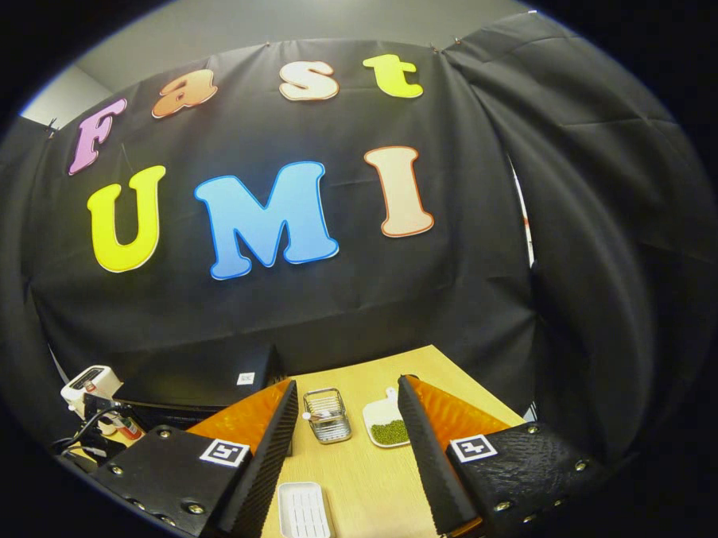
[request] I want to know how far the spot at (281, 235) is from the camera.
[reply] The spot at (281, 235) is at a depth of 0.615 m.
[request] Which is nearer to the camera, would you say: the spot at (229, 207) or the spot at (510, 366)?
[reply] Depth-wise, of the spot at (229, 207) and the spot at (510, 366), the nearer is the spot at (229, 207).
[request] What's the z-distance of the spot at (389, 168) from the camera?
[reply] The image puts the spot at (389, 168) at a depth of 0.675 m.
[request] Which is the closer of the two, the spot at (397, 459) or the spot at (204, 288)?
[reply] Of the spot at (397, 459) and the spot at (204, 288), the shallower in depth is the spot at (397, 459).
